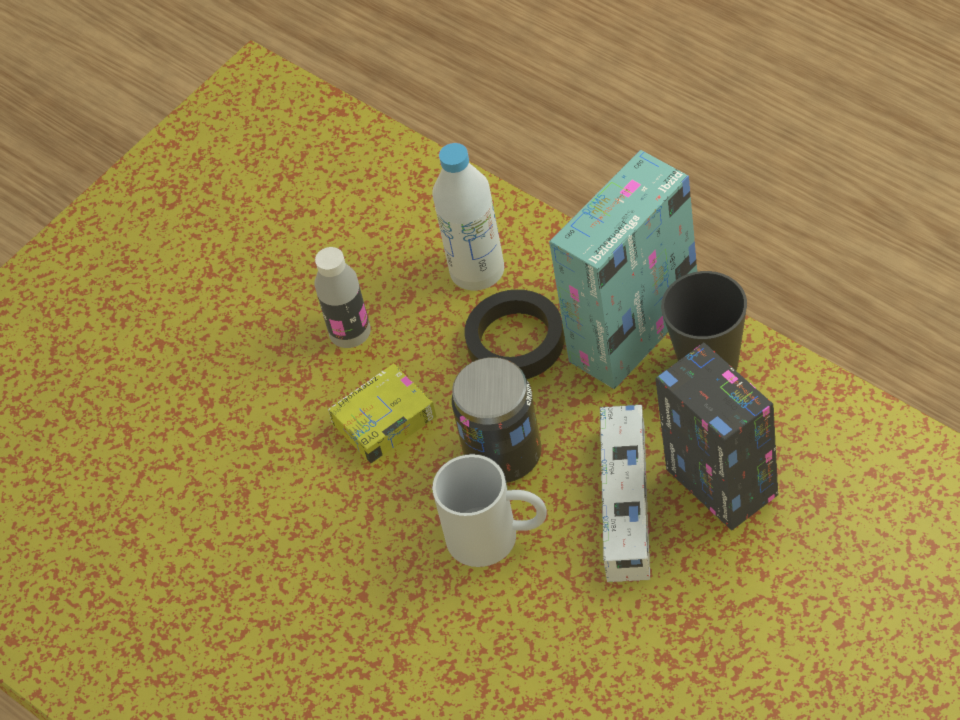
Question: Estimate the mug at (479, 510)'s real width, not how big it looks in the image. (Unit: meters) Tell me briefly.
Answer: Around 0.1 m, I'd say.

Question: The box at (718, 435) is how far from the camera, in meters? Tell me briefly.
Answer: 2.3 m or so.

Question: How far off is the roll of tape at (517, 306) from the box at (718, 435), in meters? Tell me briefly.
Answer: About 0.4 m apart.

